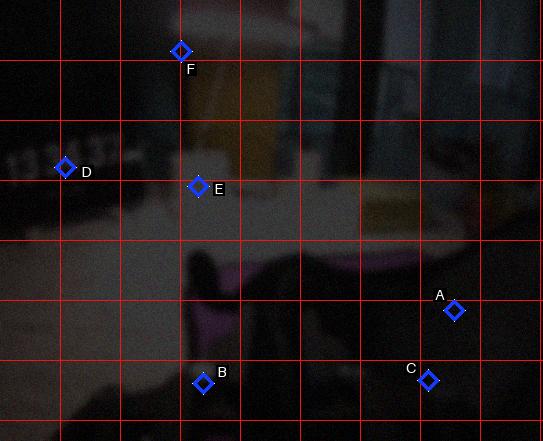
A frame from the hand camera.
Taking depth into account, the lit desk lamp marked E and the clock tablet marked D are 20.4 cm apart.
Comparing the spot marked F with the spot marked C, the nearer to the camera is the spot marked C.
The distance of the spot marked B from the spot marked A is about 15.6 cm.
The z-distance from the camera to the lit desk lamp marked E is 42.9 cm.
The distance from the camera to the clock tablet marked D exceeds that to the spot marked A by 19.9 cm.
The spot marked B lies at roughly 7.1 cm from the camera.
